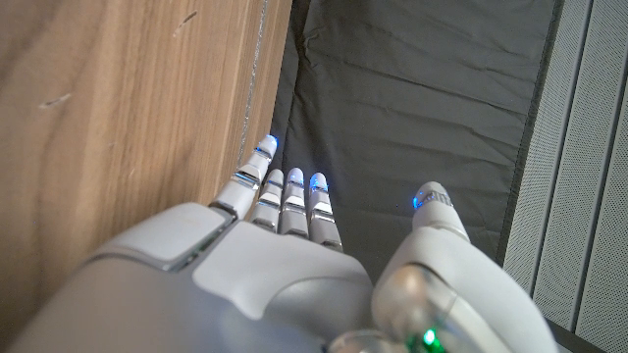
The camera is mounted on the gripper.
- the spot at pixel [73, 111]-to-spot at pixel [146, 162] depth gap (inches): 2.0
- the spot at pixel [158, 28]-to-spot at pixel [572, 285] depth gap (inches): 37.2
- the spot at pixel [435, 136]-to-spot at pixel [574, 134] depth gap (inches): 20.1
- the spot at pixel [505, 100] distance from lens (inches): 27.1
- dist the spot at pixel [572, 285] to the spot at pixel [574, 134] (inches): 28.7
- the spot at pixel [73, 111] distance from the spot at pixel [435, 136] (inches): 29.4
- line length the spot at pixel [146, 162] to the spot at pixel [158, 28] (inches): 3.0
